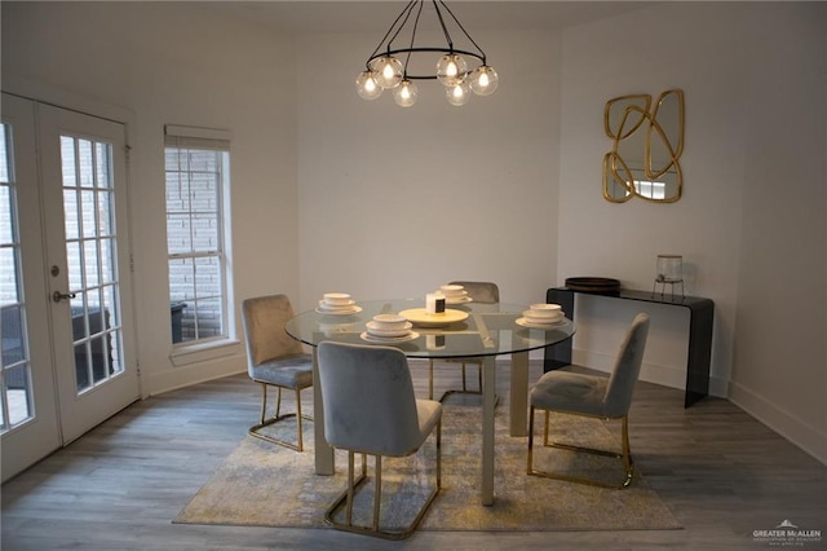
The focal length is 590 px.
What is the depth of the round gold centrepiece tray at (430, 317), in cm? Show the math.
Endpoints: (399, 314), (469, 314)
Physical size ≈ 37.8 cm
Size in pixels = 469 − 399 = 70 px
Distance = focal length × physical size / size in pixels = 590 × 37.8 / 70 = 318.6 cm
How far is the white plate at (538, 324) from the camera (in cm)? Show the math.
Endpoints: (515, 322), (564, 323)
Physical size ≈ 26.0 cm
Size in pixels = √((564 − 515)² + (323 − 322)²) = 49 px
Distance = focal length × physical size / size in pixels = 590 × 26.0 / 49 = 313.1 cm
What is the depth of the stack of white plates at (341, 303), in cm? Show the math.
Endpoints: (317, 305), (361, 308)
Physical size ≈ 25.5 cm
Size in pixels = √((361 − 317)² + (308 − 305)²) = 44 px
Distance = focal length × physical size / size in pixels = 590 × 25.5 / 44 = 341.9 cm
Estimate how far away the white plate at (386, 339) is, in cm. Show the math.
Endpoints: (360, 338), (419, 337)
Physical size ≈ 27.3 cm
Size in pixels = √((419 − 360)² + (338 − 337)²) = 59 px
Distance = focal length × physical size / size in pixels = 590 × 27.3 / 59 = 273.0 cm
